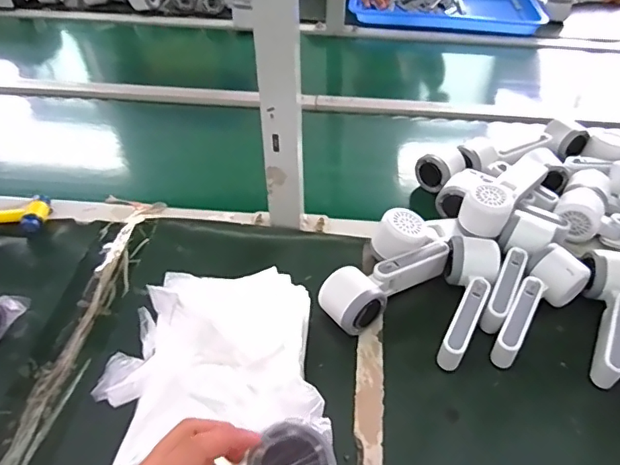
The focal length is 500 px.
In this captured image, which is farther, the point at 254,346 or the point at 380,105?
the point at 380,105

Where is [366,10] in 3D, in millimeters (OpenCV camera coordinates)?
(139, -543, 1209)

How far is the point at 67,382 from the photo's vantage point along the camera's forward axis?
0.515 meters

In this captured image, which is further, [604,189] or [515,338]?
[604,189]

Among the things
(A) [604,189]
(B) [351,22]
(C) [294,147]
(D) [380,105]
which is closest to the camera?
(C) [294,147]

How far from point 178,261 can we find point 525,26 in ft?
3.287

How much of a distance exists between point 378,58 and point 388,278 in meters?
0.831

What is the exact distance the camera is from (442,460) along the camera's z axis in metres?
0.454

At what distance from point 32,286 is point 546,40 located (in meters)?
1.195

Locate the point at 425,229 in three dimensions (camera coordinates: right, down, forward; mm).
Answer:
(140, -3, 602)

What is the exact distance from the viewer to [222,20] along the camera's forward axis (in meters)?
1.191

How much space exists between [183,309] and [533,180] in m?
0.470

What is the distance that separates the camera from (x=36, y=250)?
0.653 metres

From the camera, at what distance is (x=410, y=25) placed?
3.920 feet

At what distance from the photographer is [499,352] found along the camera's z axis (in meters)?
0.523

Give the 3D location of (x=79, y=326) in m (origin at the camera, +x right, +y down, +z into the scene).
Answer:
(-0.250, 0.102, 0.562)

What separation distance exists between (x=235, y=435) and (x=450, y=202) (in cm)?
44.3

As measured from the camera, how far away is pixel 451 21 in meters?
1.188

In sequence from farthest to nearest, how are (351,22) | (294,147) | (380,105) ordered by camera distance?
(351,22)
(380,105)
(294,147)

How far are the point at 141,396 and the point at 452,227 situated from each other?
40.5 centimetres

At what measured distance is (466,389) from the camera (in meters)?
0.504

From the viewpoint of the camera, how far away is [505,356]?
51.8cm

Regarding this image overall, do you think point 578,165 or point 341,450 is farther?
point 578,165
